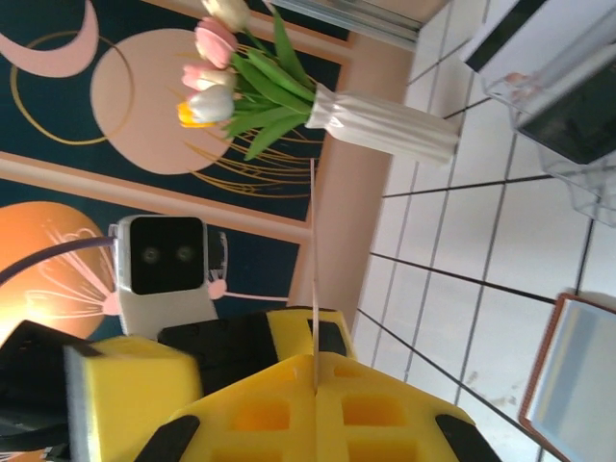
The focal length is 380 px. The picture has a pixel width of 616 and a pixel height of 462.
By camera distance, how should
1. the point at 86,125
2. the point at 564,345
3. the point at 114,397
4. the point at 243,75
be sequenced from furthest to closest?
1. the point at 86,125
2. the point at 243,75
3. the point at 564,345
4. the point at 114,397

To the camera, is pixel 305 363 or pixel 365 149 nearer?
pixel 305 363

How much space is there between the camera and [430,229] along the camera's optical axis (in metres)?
0.483

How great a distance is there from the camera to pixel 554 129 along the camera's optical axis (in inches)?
9.26

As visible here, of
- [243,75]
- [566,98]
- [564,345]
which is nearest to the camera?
[566,98]

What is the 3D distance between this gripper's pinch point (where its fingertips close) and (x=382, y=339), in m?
0.481

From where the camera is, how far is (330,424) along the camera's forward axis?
60 millimetres

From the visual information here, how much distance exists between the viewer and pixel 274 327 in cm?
19.9

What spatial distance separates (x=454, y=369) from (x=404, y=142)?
0.257m

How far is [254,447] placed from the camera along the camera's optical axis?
0.188ft

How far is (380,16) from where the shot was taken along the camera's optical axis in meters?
0.693

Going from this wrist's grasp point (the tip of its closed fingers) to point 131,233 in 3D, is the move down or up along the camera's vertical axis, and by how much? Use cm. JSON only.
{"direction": "up", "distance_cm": 3.5}

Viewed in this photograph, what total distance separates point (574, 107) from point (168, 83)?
0.621m

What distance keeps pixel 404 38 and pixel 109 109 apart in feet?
1.796

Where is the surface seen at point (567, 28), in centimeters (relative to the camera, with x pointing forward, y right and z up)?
(21.3, 14.7, 11.7)

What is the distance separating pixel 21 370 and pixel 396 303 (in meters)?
0.429

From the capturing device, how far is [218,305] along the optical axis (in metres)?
0.689

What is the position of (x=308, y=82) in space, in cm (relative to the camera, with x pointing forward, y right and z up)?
(42.9, 0.1, 17.3)

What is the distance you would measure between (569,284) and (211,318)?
0.253 m

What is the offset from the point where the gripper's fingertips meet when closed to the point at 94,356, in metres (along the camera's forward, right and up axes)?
(0.028, -0.071, -0.005)

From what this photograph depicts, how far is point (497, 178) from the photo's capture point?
0.377 m

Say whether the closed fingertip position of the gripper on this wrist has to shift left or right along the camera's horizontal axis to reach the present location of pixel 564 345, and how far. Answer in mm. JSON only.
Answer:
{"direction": "right", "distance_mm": 172}

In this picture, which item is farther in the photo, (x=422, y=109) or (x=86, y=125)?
(x=86, y=125)

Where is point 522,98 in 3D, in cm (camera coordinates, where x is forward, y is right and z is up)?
(25.5, 14.5, 9.2)

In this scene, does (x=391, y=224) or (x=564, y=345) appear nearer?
(x=564, y=345)

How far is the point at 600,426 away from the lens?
22.0cm

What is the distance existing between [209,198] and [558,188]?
1.753 feet
